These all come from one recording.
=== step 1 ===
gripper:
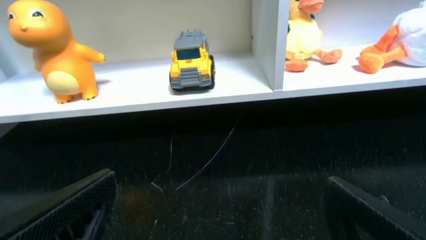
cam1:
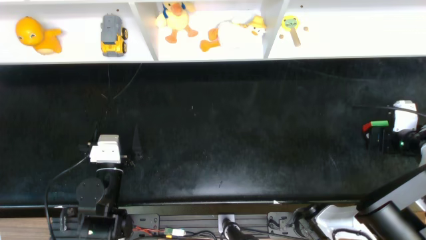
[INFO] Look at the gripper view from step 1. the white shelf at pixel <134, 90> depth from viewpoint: 347 mm
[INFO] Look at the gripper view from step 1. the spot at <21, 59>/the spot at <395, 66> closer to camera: the spot at <395, 66>
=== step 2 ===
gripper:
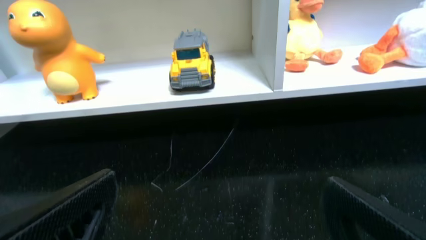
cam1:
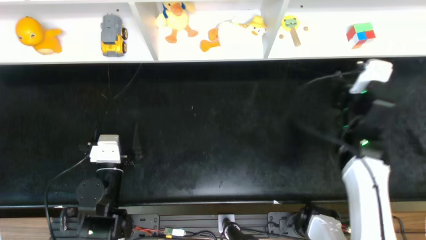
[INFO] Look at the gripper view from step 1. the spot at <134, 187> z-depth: 299 mm
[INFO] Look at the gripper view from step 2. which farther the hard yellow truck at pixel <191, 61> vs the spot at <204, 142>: the spot at <204, 142>
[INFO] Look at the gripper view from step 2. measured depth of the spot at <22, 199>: 303 mm
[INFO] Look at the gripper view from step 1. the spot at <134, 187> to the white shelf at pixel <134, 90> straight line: 151 mm
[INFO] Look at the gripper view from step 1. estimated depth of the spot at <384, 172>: 284 mm
